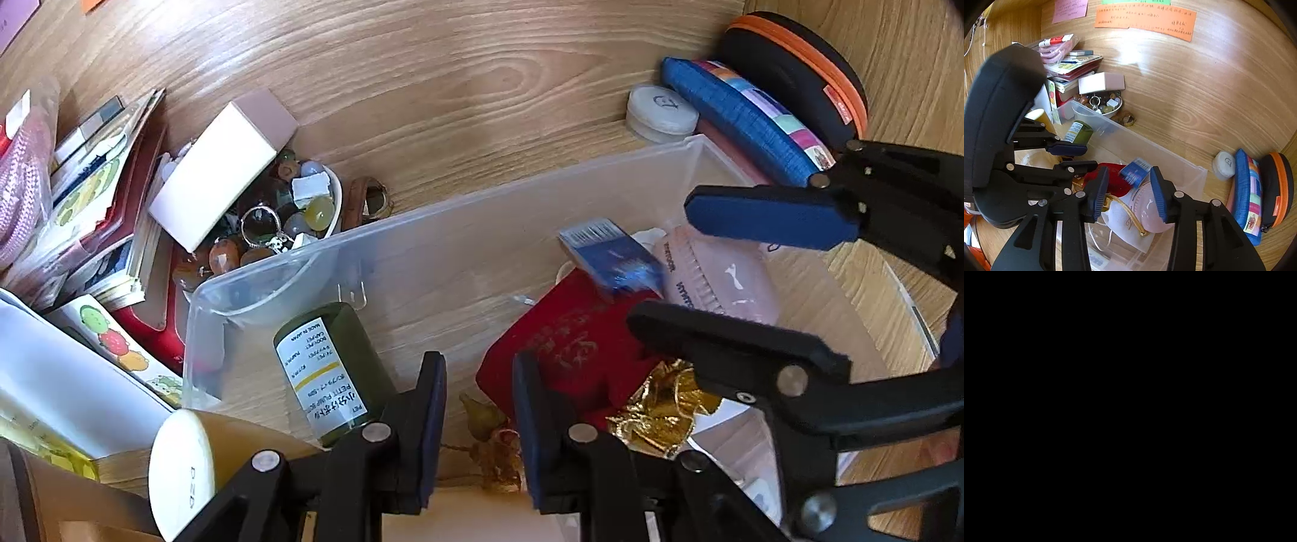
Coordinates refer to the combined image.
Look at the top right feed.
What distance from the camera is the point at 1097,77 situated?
20.8 centimetres

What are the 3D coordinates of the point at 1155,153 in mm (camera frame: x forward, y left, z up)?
(172, -36, -20)

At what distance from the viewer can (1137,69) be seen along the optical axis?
233 millimetres

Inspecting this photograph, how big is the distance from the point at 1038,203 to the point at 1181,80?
0.261 metres

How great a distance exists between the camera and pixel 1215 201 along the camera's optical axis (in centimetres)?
6.3

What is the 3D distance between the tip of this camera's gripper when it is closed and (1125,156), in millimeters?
88

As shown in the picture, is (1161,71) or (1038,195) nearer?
(1038,195)

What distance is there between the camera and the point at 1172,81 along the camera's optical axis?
0.217 meters

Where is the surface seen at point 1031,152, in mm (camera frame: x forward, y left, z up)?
(132, 126, -18)

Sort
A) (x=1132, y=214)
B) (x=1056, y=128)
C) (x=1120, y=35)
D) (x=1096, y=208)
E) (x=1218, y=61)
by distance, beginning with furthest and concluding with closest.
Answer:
(x=1056, y=128)
(x=1120, y=35)
(x=1218, y=61)
(x=1132, y=214)
(x=1096, y=208)

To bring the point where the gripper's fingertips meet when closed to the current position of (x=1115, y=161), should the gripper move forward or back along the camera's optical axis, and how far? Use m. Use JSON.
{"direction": "forward", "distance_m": 0.095}

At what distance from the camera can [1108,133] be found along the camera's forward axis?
0.689ft

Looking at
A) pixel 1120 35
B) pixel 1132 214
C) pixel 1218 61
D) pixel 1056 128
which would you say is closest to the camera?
pixel 1132 214

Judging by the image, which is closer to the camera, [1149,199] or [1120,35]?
[1149,199]

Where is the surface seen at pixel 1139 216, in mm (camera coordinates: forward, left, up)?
(110, -10, -77)

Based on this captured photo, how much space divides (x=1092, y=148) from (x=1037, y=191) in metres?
0.169

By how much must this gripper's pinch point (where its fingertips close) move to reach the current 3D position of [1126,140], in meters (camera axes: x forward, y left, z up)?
(0.061, 0.004, 0.033)

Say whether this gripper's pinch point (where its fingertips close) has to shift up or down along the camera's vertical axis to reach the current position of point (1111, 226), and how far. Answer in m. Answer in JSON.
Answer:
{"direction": "down", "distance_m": 0.064}

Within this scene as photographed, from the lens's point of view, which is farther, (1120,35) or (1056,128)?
(1056,128)

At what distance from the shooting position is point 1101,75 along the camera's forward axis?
0.202 m

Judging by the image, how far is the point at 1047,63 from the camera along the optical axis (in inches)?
7.86

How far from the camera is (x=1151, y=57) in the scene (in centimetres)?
20.6

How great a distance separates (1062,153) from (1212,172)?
0.922 ft

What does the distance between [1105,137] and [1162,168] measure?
0.355 feet

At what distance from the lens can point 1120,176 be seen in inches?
5.45

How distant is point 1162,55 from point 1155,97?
9.0 cm

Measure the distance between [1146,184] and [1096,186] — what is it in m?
0.064
